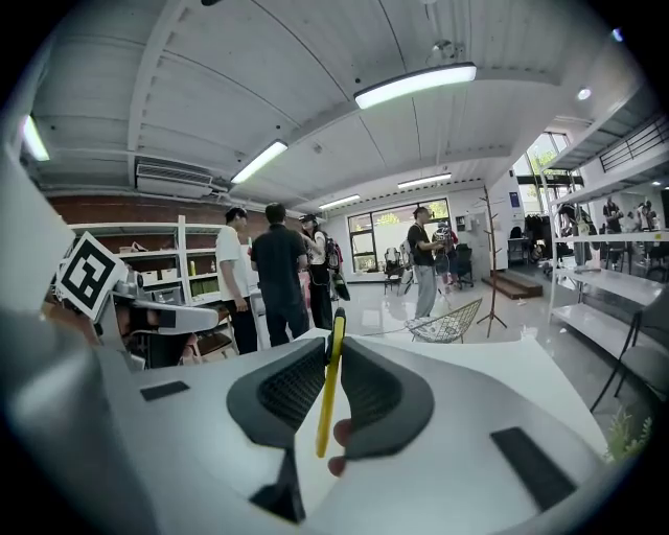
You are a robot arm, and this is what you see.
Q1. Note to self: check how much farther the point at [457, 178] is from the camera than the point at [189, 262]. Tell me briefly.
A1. Depth difference is 4.3 ft.

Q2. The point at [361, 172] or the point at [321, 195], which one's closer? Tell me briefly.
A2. The point at [361, 172] is closer to the camera.

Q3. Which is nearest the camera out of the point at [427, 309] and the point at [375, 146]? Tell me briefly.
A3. The point at [427, 309] is nearer the lens.

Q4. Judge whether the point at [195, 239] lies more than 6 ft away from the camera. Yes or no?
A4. Yes.

